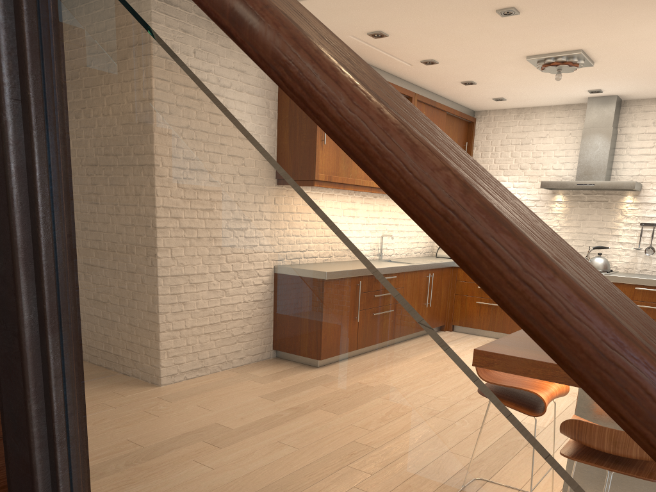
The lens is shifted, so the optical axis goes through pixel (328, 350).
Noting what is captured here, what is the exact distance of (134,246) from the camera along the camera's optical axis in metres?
0.61

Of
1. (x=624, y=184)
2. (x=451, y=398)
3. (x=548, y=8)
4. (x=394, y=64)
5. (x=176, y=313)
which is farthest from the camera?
(x=624, y=184)

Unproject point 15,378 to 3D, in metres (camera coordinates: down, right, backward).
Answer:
(0.04, -0.42, -0.75)

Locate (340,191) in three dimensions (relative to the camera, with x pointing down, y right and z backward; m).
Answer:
(-1.69, 0.13, -5.96)

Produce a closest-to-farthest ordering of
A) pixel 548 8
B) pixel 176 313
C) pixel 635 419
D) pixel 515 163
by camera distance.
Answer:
pixel 635 419
pixel 176 313
pixel 548 8
pixel 515 163

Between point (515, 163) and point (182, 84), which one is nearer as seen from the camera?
point (182, 84)

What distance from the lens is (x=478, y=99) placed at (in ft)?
21.5

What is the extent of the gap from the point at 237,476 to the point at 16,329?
15.1 inches

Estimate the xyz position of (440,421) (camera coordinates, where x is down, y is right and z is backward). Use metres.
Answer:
(0.05, 0.08, -0.42)

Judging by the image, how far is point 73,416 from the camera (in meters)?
0.75

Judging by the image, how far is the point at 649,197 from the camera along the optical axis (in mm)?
6261

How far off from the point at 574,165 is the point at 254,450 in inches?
283

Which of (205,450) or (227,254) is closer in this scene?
(227,254)

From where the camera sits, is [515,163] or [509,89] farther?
[515,163]

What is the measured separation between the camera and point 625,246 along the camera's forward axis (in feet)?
21.3

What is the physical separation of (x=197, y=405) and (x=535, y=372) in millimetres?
1788

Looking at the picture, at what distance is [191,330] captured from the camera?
57cm

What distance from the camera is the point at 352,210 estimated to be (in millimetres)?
6191

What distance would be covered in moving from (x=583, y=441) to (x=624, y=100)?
5.84 meters

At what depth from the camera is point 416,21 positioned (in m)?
4.06

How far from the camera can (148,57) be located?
0.54 metres

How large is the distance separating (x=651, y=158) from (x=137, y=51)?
7030 mm

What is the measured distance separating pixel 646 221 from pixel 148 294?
6997 millimetres
